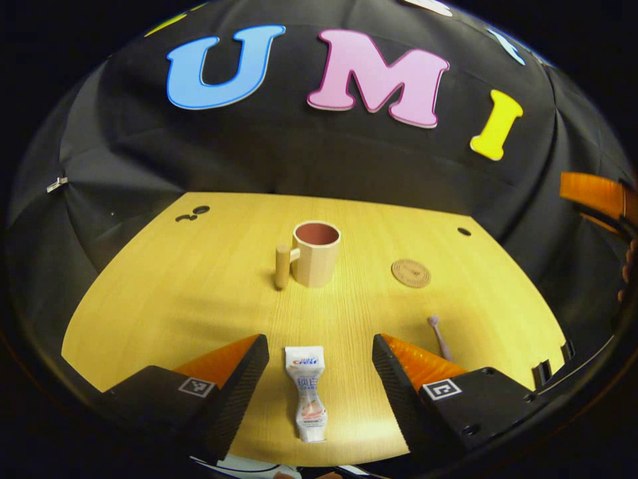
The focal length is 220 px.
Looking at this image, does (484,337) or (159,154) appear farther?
(159,154)

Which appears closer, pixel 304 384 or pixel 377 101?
pixel 304 384

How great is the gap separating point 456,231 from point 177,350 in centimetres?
78.1

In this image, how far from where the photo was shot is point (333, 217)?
0.577 metres

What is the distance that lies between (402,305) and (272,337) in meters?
0.227

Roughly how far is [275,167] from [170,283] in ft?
1.480

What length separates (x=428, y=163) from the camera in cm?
53.7

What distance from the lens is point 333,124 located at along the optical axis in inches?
18.57

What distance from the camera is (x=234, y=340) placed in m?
0.255

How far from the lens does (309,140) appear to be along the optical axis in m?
0.512

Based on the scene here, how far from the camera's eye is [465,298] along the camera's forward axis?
35.3 centimetres

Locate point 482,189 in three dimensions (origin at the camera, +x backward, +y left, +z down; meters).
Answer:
(-0.576, -0.578, -0.210)

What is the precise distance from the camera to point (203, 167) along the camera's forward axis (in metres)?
0.571

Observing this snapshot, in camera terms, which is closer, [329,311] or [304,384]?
[304,384]

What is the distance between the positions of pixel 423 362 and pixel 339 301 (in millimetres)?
254

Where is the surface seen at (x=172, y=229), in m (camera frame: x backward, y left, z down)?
(-0.460, 0.381, -0.034)

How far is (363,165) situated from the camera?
57.1cm
